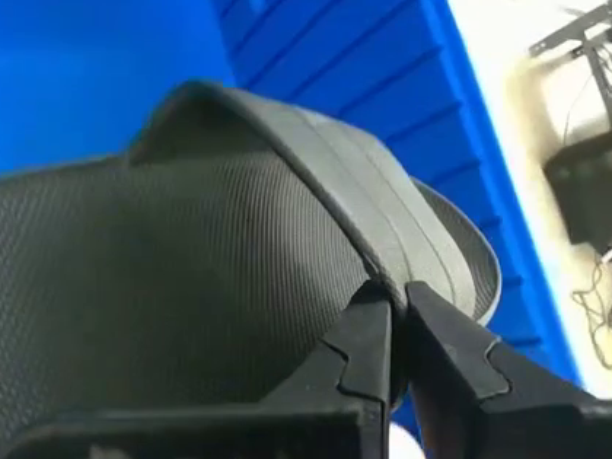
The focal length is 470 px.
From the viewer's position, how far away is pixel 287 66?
1.125 ft

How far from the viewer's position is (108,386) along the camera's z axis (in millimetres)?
149

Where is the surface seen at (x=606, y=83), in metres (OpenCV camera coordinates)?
(1.651, -0.801, 2.408)

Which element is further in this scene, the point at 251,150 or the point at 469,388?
the point at 251,150

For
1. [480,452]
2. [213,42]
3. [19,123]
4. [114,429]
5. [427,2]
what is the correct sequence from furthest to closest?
[213,42], [19,123], [427,2], [480,452], [114,429]

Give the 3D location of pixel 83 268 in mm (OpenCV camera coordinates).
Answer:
(-68, 12, 156)

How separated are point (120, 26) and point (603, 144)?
2341 mm

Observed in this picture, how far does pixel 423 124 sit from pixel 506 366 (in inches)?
8.62

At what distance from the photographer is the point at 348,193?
0.401 ft

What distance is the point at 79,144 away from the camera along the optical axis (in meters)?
0.32

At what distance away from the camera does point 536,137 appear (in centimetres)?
239.2

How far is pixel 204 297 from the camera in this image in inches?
6.16

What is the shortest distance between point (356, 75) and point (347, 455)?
0.937 ft

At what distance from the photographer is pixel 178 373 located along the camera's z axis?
0.493 ft

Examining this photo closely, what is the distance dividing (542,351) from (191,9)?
1.171 feet

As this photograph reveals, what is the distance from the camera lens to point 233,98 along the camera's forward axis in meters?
0.13

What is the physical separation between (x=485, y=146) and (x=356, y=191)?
0.14 metres

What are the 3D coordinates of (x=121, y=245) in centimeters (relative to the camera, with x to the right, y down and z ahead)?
(-5.8, 0.5, 16.0)

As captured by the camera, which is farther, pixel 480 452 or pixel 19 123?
pixel 19 123

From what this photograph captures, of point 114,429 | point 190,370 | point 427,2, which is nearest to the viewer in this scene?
point 114,429

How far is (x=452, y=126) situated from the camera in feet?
0.82

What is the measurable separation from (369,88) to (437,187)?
0.251ft
